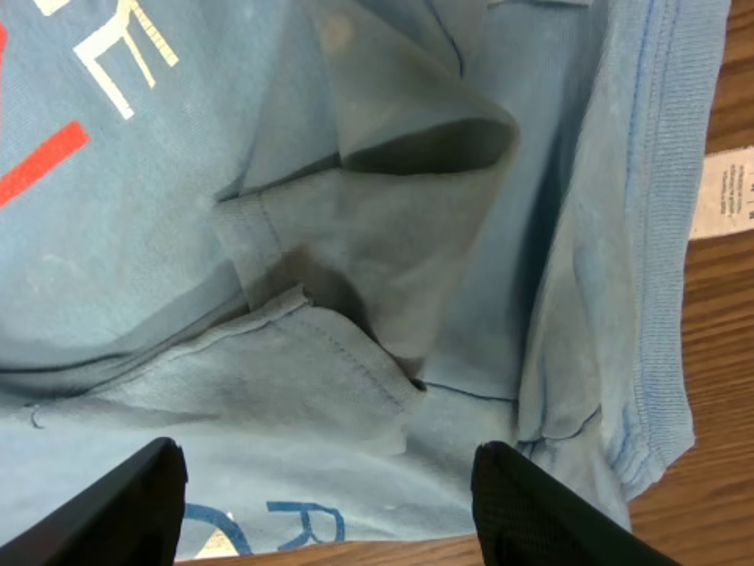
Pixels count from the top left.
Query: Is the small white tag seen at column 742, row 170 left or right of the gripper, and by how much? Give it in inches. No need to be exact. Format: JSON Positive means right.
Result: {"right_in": 5}
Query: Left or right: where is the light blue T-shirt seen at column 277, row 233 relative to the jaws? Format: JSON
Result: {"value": "left"}
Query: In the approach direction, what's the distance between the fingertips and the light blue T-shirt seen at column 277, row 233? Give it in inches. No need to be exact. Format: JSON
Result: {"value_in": 3}
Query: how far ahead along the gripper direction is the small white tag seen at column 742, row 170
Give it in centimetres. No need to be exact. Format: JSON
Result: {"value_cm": 8}
